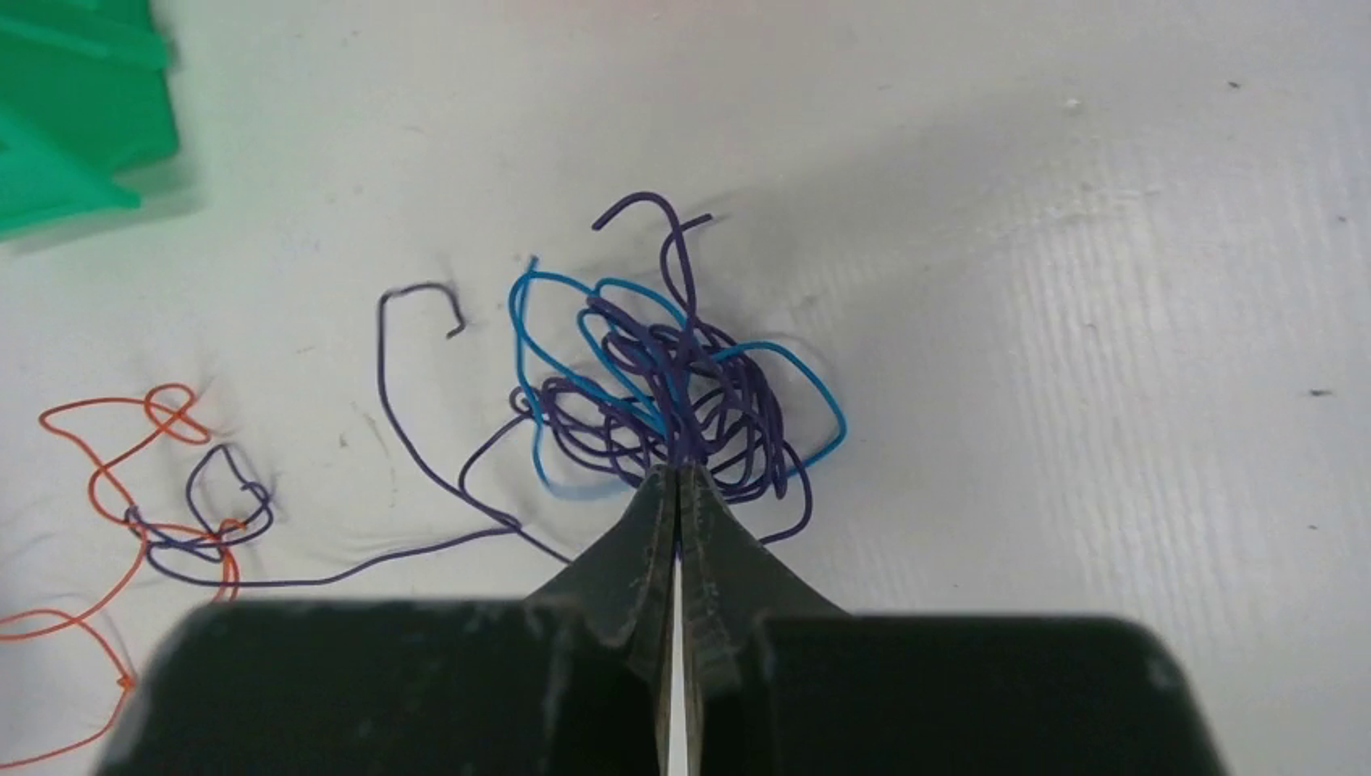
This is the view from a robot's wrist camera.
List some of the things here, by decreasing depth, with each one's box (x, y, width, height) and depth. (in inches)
- orange string: [0, 383, 244, 387], 11.2 in
- green plastic container: [0, 0, 179, 234], 8.9 in

